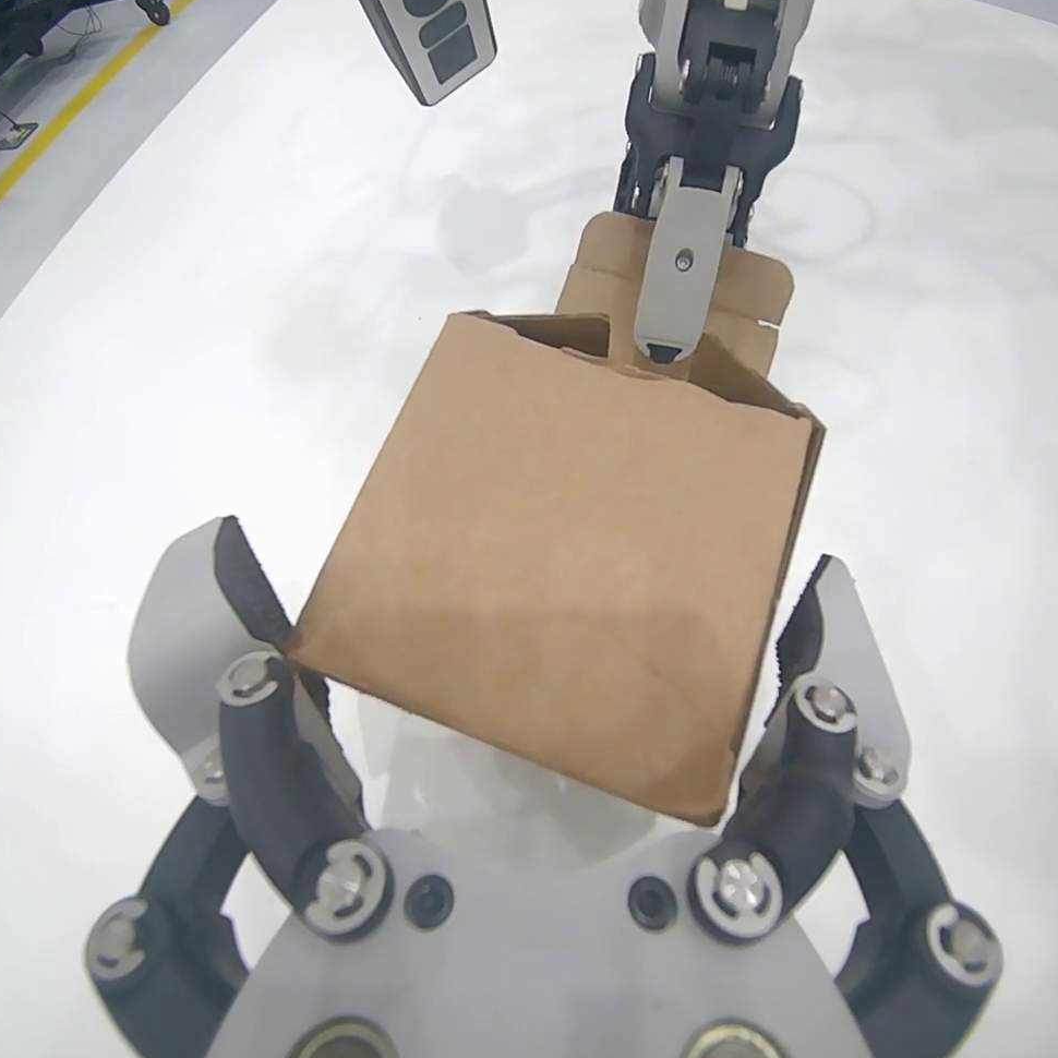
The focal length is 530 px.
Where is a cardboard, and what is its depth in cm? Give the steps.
Location: (557, 563)
Edges: (380, 451), (773, 610)
Size in the image = √((773 − 380)² + (610 − 451)²) = 424 px
Physical size ≈ 8.4 cm
Depth = focal length × physical size ÷ size in the image = 530 × 8.4 ÷ 424 = 10.5 cm
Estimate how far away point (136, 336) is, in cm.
22.6
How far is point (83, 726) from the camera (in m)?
0.162
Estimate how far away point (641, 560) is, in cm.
9.9
